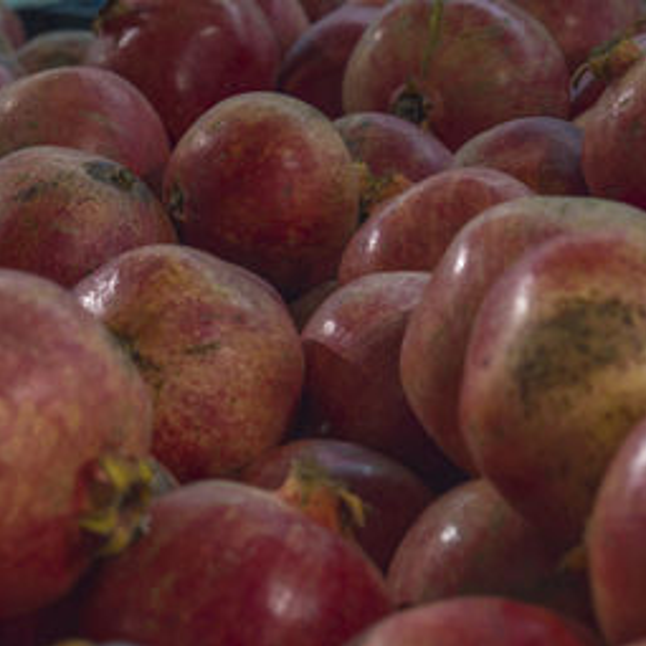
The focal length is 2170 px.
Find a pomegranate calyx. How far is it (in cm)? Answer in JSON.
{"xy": [117, 502], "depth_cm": 55.9}
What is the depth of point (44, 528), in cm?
55.0
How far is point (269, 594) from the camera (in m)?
0.568
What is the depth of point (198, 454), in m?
0.728
